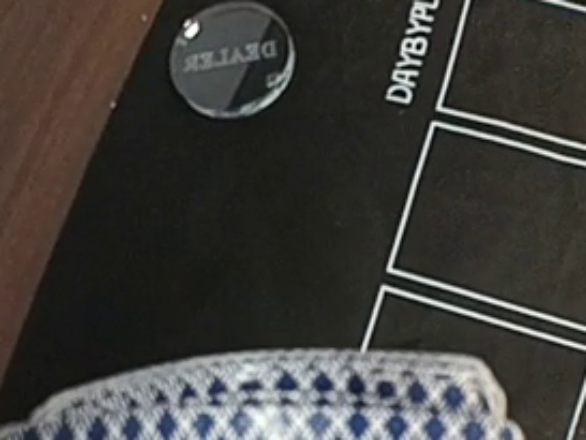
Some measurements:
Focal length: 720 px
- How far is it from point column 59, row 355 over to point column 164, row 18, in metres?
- I'd say 0.179 metres.
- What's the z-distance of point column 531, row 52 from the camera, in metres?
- That's 0.316 metres.
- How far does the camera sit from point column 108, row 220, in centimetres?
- It's roughly 34.1 centimetres from the lens.
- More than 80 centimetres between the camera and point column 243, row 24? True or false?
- False
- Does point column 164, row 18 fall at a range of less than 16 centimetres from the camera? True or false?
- False
